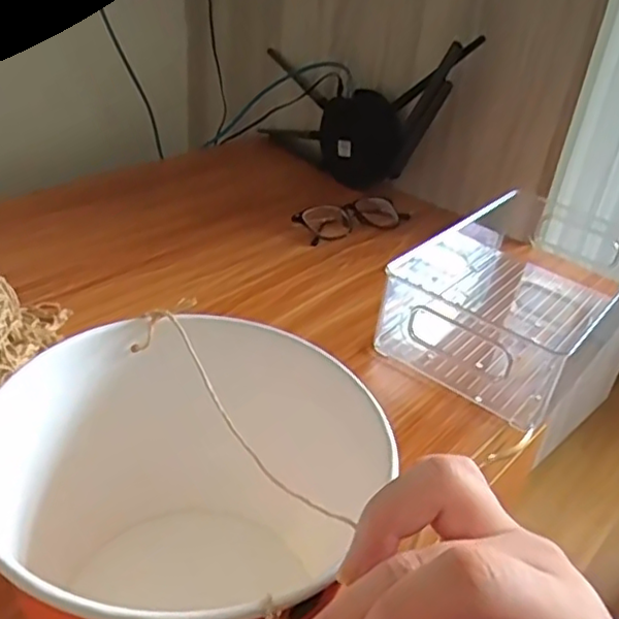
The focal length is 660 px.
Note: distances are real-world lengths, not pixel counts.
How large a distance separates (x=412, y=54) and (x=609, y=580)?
1.195m

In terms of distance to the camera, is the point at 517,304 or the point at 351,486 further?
the point at 517,304

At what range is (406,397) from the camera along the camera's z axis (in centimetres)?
50.9

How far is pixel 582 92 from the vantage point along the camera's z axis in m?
0.660

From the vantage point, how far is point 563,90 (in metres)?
0.660

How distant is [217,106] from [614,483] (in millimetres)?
1124

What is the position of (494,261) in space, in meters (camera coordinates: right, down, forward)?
(0.198, -0.051, 0.709)

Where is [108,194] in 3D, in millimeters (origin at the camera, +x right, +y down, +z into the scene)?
(-244, -140, 803)

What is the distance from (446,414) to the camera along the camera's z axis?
1.608ft

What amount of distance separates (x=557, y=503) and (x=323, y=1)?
108.7 centimetres

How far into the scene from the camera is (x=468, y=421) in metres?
0.486

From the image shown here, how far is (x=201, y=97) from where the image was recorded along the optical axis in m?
0.975

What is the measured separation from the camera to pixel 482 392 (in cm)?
50.0

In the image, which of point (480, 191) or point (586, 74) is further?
point (480, 191)

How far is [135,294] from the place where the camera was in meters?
0.573

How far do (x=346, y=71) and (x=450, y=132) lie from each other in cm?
14.8

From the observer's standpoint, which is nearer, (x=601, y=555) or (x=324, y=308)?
(x=324, y=308)

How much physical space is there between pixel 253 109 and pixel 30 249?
0.380 m

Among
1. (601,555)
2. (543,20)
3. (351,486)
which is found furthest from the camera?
(601,555)

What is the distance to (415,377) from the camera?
1.729 ft

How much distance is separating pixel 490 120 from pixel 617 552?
106.6cm

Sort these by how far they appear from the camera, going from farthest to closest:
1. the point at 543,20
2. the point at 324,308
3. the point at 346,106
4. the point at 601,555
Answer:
the point at 601,555
the point at 346,106
the point at 543,20
the point at 324,308

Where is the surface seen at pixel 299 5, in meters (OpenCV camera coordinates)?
(-0.012, -0.380, 0.827)
